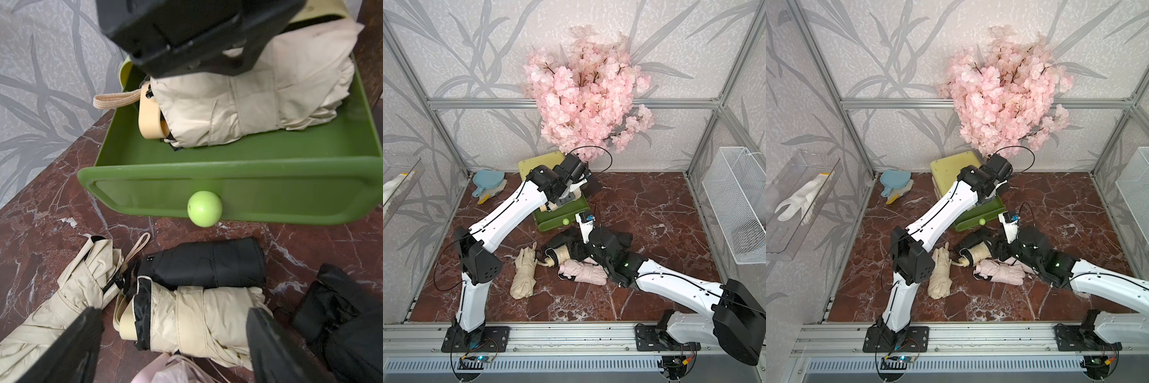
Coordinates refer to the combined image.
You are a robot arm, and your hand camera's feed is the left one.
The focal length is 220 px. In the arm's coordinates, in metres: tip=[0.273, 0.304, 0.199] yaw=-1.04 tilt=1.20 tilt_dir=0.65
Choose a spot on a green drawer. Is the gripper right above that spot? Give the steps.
Green drawer: at (238, 185)
Going straight down, the gripper lands at: (220, 357)
Error right in the image: about 0.039 m
Error up in the image: about 0.061 m
Image right, in the arm's axes = (cos(yaw), sin(yaw)) = (cos(-1.04), sin(-1.04)) = (0.506, -0.862)
Image up, in the arm's axes = (-sin(yaw), cos(yaw)) = (0.862, 0.506)
Move = error right * image right + error up * image up = 0.039 * (0.506, -0.862) + 0.061 * (0.862, 0.506) = (0.072, -0.003) m
Target = tip + move = (0.273, 0.304) + (0.072, -0.003) = (0.345, 0.301) m
Distance to move = sqrt(0.072^2 + (-0.003)^2) = 0.072 m
Lined up (within 0.02 m)? 0.072 >= 0.02, so no
